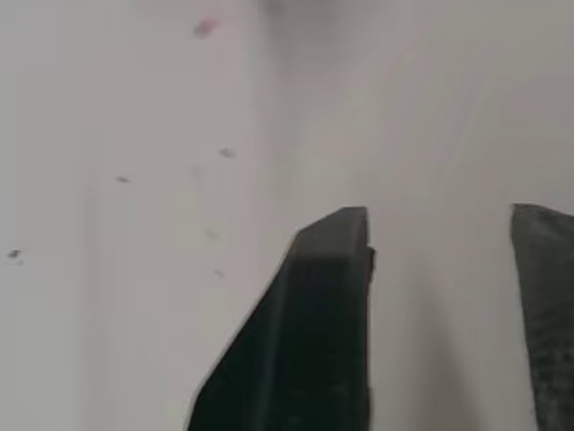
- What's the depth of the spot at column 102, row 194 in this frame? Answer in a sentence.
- Relative to the camera, the spot at column 102, row 194 sits at a depth of 200 mm.
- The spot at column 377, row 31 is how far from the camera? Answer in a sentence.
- The spot at column 377, row 31 lies at roughly 177 mm from the camera.
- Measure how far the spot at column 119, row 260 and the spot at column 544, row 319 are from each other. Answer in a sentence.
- The direct distance between the spot at column 119, row 260 and the spot at column 544, row 319 works out to 126 mm.
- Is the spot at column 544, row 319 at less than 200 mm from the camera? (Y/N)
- Y
